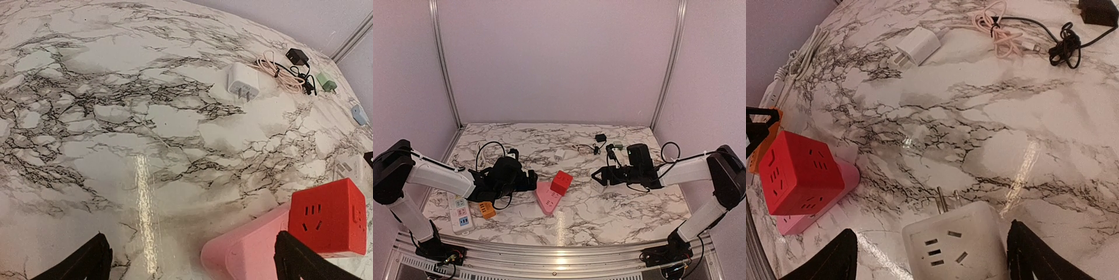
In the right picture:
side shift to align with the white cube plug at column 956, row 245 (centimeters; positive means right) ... +1.3
